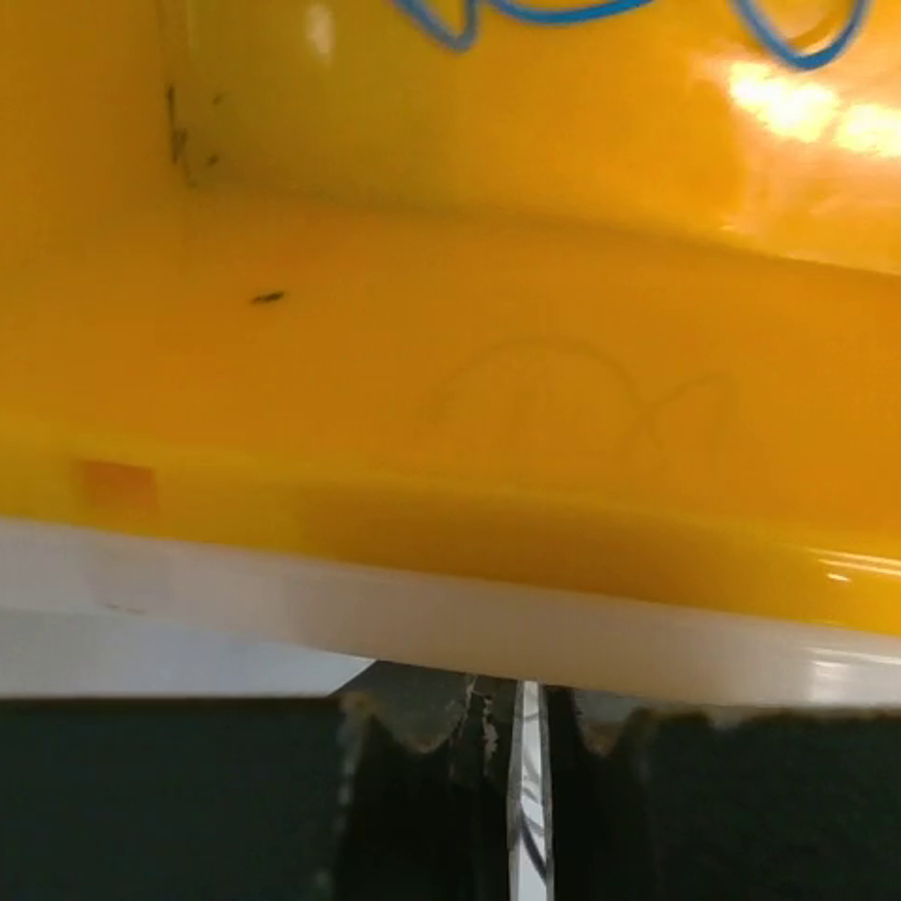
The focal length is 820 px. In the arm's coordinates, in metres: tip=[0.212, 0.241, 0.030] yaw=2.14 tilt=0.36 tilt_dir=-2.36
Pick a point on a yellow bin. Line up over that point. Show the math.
Yellow bin: at (674, 413)
Where the gripper would land: (540, 523)
Error right in the picture ≈ 0.020 m
Error up in the picture ≈ 0.050 m
Picture right, in the arm's axes = (cos(yaw), sin(yaw)) = (cos(2.14), sin(2.14)) = (-0.539, 0.842)
Picture up, in the arm's axes = (-sin(yaw), cos(yaw)) = (-0.842, -0.539)
Move = error right × picture right + error up × picture up = 0.020 × (-0.539, 0.842) + 0.050 × (-0.842, -0.539) = (-0.053, -0.010) m
New position = tip + move = (0.212, 0.241) + (-0.053, -0.010) = (0.159, 0.231) m
Length of the move = √((-0.053)² + (-0.010)²) = 0.054 m
Lined up before moving (within 0.02 m)? 0.054 ≥ 0.02, so no
